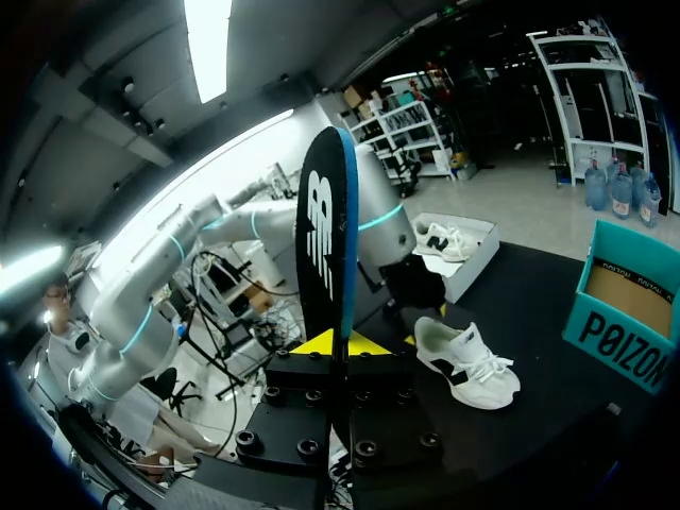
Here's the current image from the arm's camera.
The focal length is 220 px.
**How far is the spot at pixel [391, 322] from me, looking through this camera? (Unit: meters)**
Roughly 0.66 meters.

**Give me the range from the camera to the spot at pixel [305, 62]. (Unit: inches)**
Roughly 139 inches.

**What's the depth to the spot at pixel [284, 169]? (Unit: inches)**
Roughly 179 inches.

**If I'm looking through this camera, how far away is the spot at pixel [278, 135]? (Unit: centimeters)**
Roughly 437 centimeters.

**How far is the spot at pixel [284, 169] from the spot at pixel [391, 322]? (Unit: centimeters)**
Roughly 459 centimeters.

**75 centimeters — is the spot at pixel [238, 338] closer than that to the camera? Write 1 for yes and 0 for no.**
0

